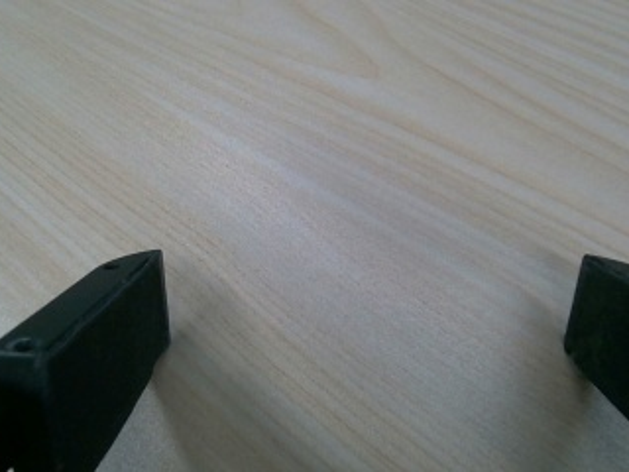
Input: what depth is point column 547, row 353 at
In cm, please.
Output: approximately 9.6 cm
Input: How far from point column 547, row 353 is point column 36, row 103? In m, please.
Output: approximately 0.161 m
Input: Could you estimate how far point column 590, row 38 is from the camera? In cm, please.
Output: approximately 14.4 cm
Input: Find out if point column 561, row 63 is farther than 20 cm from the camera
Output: no
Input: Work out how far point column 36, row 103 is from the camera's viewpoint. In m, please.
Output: approximately 0.135 m
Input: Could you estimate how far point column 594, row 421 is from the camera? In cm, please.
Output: approximately 8.9 cm
